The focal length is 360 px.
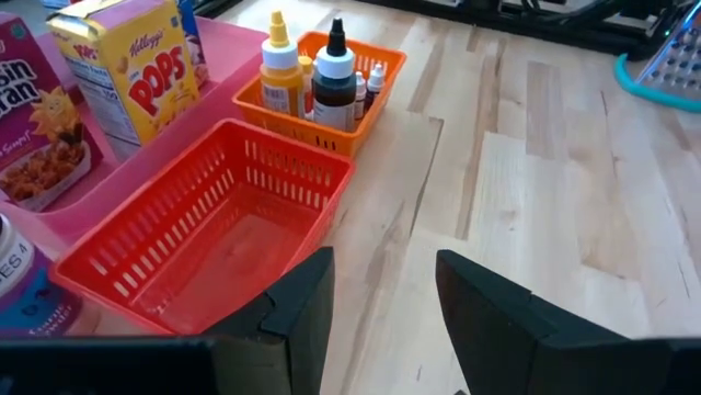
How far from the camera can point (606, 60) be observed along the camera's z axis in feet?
1.691

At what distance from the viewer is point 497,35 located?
545 mm

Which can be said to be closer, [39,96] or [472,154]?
[39,96]

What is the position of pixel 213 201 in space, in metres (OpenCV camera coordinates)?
(-0.111, 0.000, 0.278)

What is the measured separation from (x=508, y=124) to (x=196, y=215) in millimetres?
332

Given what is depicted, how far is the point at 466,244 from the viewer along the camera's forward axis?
0.927 ft

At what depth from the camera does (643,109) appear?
43.5 cm

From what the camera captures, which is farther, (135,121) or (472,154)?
(472,154)

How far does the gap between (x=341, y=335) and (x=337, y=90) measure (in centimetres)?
17.9

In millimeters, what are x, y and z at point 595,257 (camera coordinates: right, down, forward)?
(194, 45, 282)

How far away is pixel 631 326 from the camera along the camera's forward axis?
24.5cm

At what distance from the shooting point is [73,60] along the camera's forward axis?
0.230 m

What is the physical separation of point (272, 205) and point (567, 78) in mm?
433

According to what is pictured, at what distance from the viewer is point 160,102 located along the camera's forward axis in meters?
0.274

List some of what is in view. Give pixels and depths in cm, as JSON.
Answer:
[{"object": "red basket", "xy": [208, 247], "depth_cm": 26.1}]

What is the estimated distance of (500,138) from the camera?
1.232 ft

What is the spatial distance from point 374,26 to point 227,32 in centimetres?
25.3
